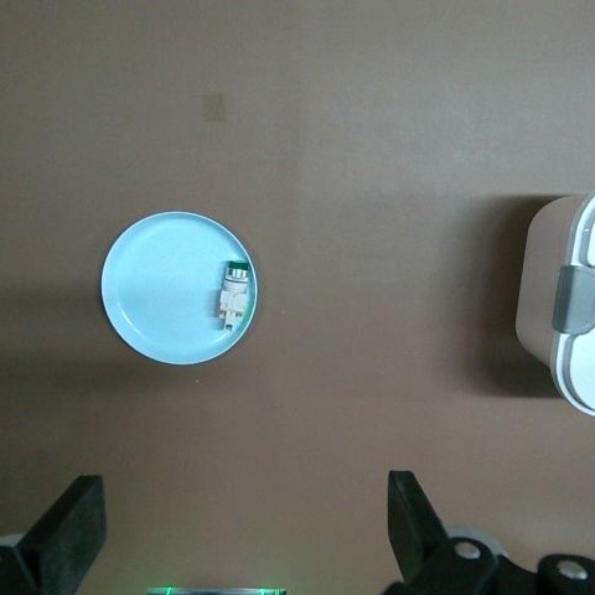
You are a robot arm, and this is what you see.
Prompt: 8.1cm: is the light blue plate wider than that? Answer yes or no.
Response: Yes.

